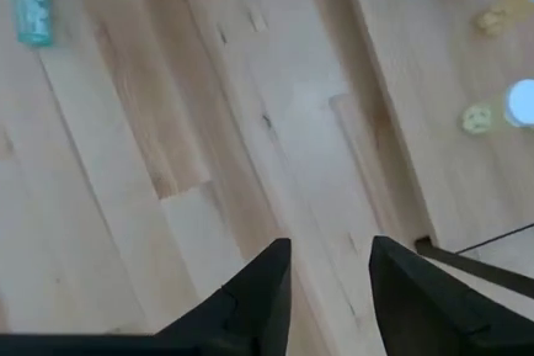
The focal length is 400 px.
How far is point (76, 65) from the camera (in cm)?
30.9
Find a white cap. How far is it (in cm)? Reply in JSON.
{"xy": [528, 97], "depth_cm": 23.0}
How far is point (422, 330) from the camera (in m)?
0.071
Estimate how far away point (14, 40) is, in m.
0.305
